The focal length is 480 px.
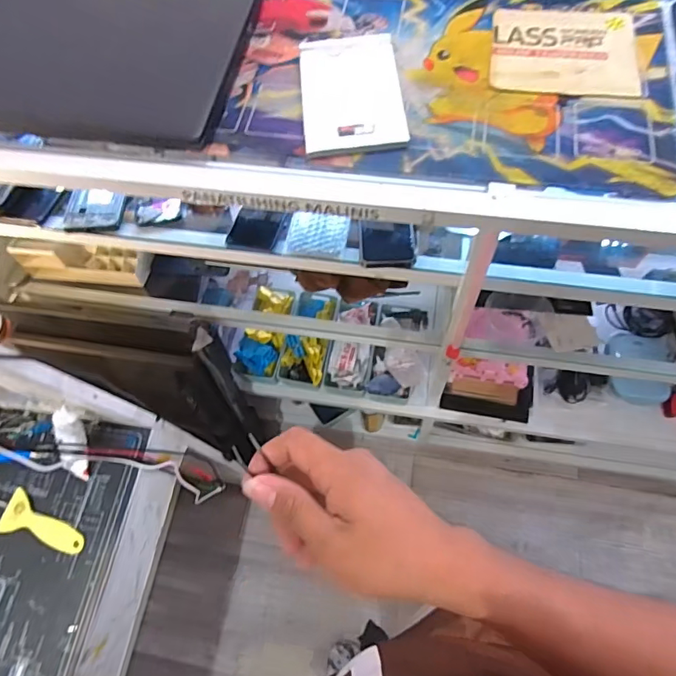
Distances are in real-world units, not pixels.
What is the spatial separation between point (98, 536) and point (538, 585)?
1.872 feet

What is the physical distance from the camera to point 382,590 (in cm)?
29.6

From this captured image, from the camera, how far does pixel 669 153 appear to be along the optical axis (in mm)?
452

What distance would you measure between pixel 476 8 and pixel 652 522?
133.3 centimetres

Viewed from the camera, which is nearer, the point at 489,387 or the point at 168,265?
the point at 168,265

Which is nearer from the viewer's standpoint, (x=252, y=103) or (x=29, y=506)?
(x=252, y=103)

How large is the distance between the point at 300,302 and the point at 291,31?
2.328ft

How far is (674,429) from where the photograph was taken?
1.061 m

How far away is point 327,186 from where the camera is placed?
0.482m

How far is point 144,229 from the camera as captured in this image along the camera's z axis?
2.422 feet

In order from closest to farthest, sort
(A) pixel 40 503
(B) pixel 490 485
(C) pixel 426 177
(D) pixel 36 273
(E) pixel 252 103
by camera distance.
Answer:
(C) pixel 426 177 → (E) pixel 252 103 → (A) pixel 40 503 → (D) pixel 36 273 → (B) pixel 490 485

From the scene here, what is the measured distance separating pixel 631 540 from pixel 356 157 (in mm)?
1312

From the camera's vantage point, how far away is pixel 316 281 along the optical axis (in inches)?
36.33

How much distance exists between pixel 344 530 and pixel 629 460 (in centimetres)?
133.4

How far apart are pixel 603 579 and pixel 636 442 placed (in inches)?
15.21

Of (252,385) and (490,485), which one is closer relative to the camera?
(252,385)

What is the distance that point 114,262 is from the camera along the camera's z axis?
3.181ft

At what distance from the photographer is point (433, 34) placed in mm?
544

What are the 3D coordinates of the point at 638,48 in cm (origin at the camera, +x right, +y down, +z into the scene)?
(32.7, -31.5, 50.7)

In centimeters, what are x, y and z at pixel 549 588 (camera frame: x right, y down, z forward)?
(13.0, 15.3, 29.6)

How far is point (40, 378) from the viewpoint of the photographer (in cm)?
53.0

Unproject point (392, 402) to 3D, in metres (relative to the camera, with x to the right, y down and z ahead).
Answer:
(0.131, 0.157, 1.165)

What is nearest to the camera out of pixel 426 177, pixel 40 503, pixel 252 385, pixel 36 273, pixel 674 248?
pixel 426 177
